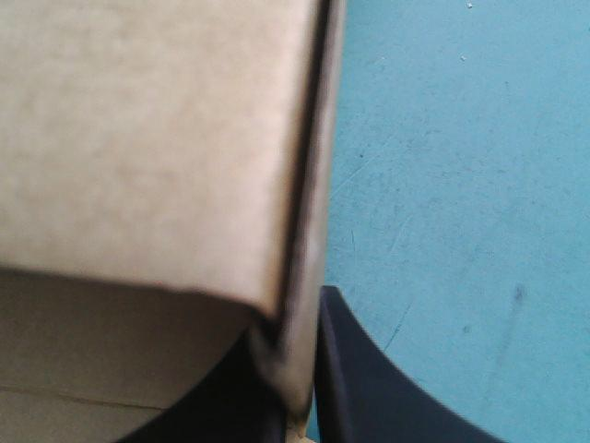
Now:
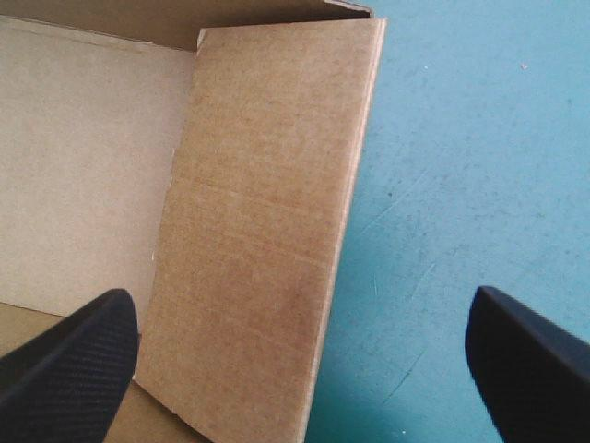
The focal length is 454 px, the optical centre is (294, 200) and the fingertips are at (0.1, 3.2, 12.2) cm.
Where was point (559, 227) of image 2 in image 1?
[520, 181]
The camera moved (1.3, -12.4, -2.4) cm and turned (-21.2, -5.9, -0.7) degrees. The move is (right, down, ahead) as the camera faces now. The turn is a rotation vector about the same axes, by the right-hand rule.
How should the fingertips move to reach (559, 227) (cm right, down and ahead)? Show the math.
Match in image 1: (520, 181)
Lens distortion: small
With the camera's turn undone = (520, 181) rotated by (21.2, 5.9, 0.7) degrees = (608, -2)
Disparity in y = -2 - 227 = -229 px
Pixels from centre = -2 - 200 = -202 px
Depth = (focal length * move down - pixels from centre * move ahead) / disparity = (454 * (-12.4) - (-202) * (-2.4)) / (-229) = (-5629.6 - 484.8) / (-229) = -6114.4 / (-229) = 26.7 cm
Right of the camera: about 15.4 cm
Down from the camera: about 1.6 cm
From the fingertips = (right, down, depth) - fingertips = (15.4, 1.6, 26.7) - (0.1, 3.2, 12.2) = (15.3, -1.6, 14.5) cm
Between the fingers? no
